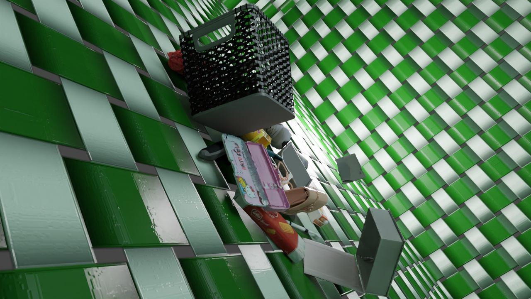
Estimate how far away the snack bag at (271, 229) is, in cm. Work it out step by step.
Opposite edges: (237, 189), (304, 256)
Physical size across the view ≈ 22.8 cm
Size in the image = √((304 - 237)² + (256 - 189)²) = 95 px
Focal length ≈ 380 px
Depth = focal length × physical size / size in the image = 380 × 22.8 / 95 = 91.2 cm
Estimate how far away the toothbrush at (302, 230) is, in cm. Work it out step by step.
Opposite edges: (287, 222), (322, 237)
Physical size across the view ≈ 11.0 cm
Size in the image = √((322 - 287)² + (237 - 222)²) = 38 px
Depth = focal length × physical size / size in the image = 380 × 11.0 / 38 = 110.0 cm
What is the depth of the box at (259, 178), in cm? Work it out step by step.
Opposite edges: (222, 134), (287, 209)
Physical size across the view ≈ 23.7 cm
Size in the image = √((287 - 222)² + (209 - 134)²) = 99 px
Depth = focal length × physical size / size in the image = 380 × 23.7 / 99 = 91.0 cm
